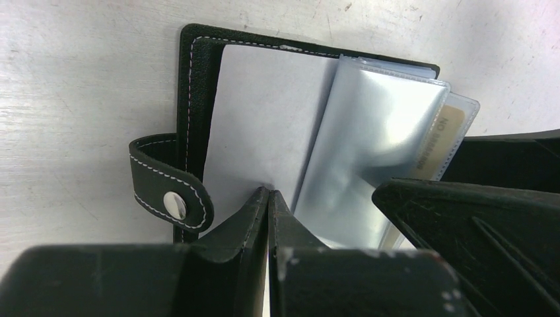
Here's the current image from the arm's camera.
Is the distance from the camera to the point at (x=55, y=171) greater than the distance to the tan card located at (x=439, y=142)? no
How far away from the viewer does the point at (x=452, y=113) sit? 134 millimetres
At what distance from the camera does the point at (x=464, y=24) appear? 180 millimetres
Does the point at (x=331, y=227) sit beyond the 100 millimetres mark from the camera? yes
